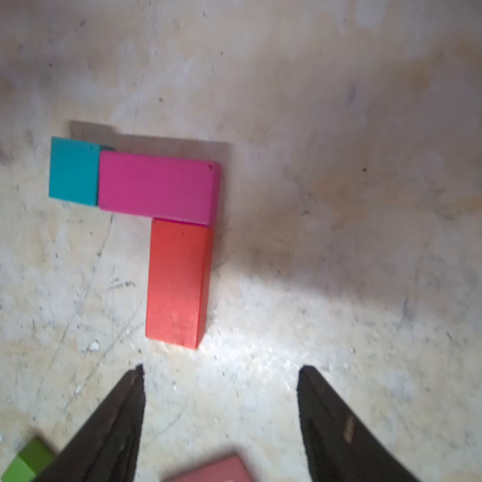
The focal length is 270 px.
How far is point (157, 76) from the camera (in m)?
0.143
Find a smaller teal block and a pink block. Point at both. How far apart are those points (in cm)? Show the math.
Smaller teal block: at (74, 161), depth ≈ 14.3 cm
Pink block: at (165, 188), depth ≈ 13.4 cm
Difference in the image plane ≈ 5.2 cm
Depth difference = 14.3 - 13.4 = 0.9 cm
Straight-line distance = √(difference in the image plane² + depth difference²) = √(5.2² + 0.9²) = 5.3 cm
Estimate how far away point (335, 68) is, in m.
0.125
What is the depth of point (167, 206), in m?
0.135
